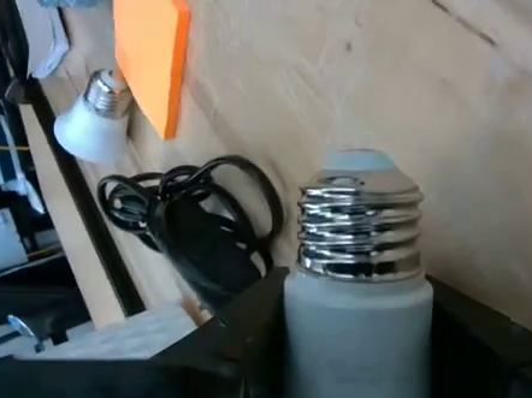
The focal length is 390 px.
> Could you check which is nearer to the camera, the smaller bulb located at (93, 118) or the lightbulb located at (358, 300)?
The lightbulb
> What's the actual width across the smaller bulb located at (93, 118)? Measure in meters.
About 0.040 m
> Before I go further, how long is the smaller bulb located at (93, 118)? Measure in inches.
About 2.5 in
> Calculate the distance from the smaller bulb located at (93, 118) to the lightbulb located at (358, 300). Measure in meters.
About 0.246 m
